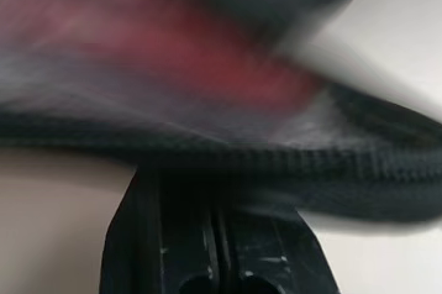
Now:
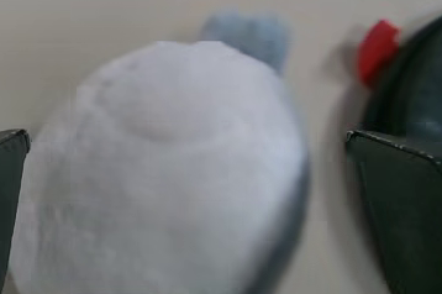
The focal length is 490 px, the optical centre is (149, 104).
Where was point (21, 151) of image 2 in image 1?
on the gripper
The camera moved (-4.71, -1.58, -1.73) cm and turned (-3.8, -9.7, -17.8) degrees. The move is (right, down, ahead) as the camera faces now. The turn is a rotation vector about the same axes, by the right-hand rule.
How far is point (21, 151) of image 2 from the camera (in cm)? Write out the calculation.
Same point in image 1: it moves with the camera, so can't triangulate
Depth: about 9.6 cm
